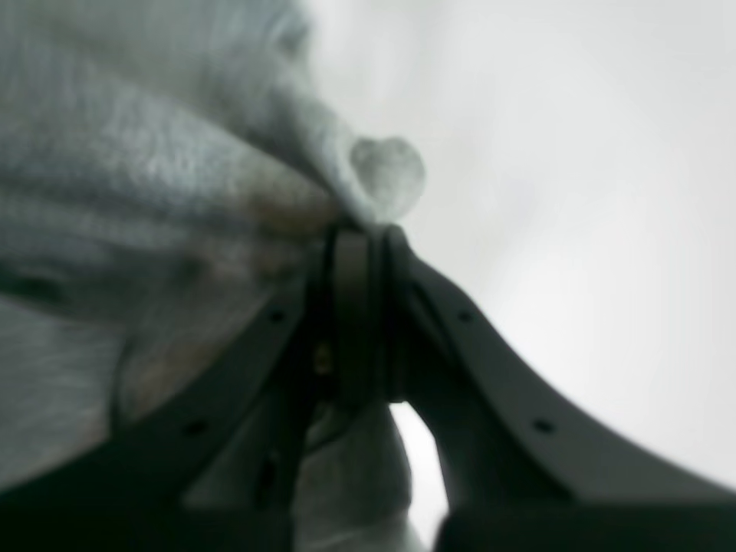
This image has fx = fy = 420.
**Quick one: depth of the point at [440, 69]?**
About 188 mm

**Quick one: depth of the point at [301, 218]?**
About 118 mm

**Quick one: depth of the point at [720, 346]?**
About 219 mm

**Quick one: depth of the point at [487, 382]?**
About 66 mm

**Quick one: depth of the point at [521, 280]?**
About 197 mm

